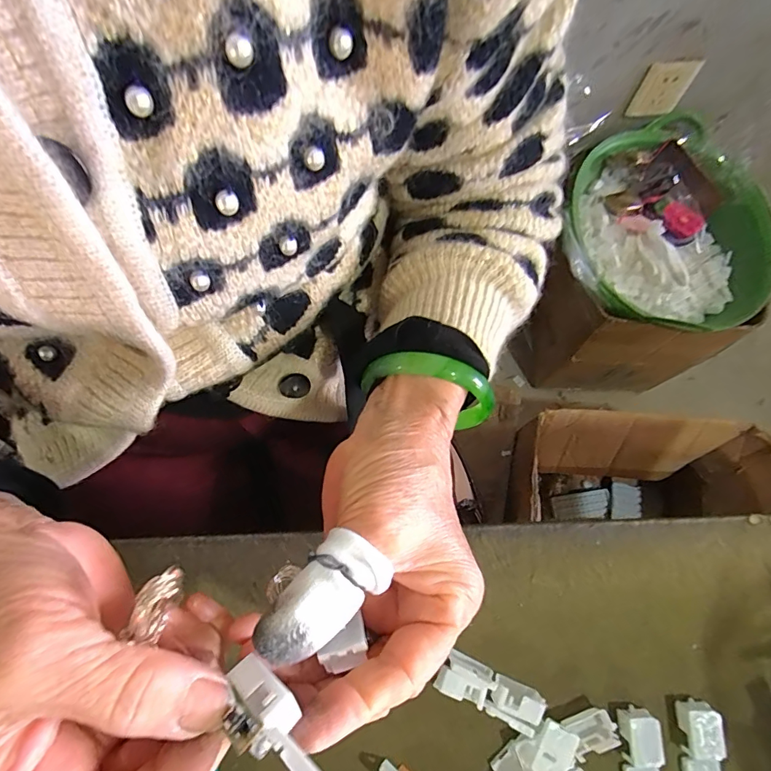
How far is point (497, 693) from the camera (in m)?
0.24
